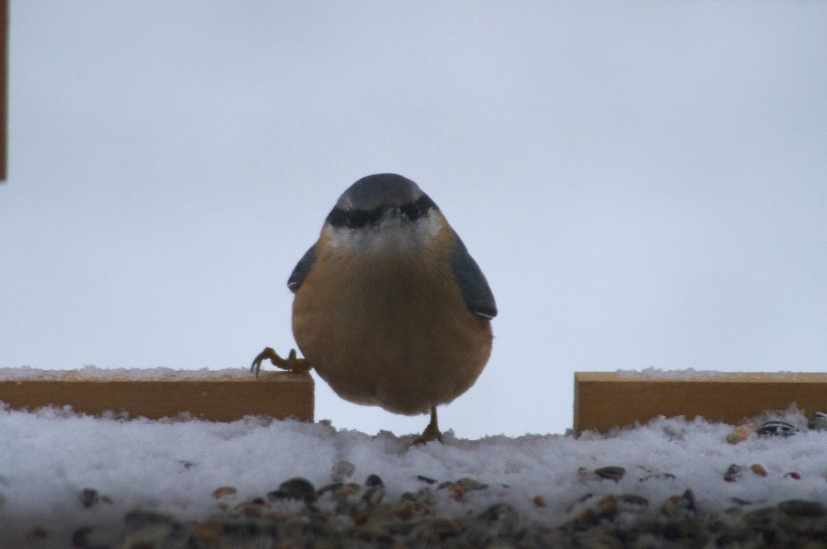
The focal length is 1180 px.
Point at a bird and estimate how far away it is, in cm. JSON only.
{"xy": [390, 303], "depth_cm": 36.5}
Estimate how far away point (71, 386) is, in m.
0.363
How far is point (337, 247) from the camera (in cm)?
37.7
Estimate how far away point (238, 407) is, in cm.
37.1
